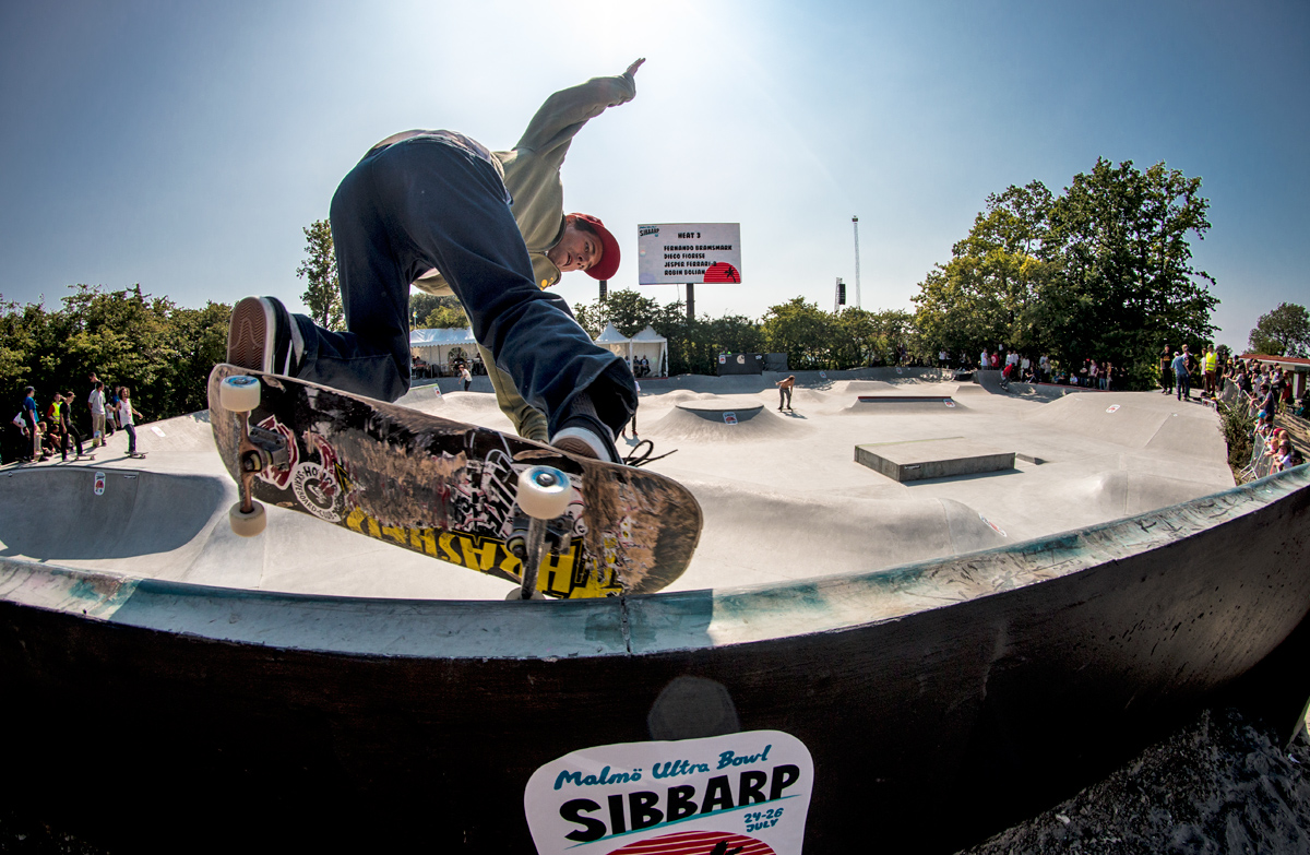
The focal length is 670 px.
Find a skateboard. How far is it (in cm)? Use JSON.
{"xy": [448, 490], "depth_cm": 101.6}
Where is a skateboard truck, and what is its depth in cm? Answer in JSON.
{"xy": [250, 451], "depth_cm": 100.9}
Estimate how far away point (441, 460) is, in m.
1.012
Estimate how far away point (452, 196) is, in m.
1.147
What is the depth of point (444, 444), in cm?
100.8
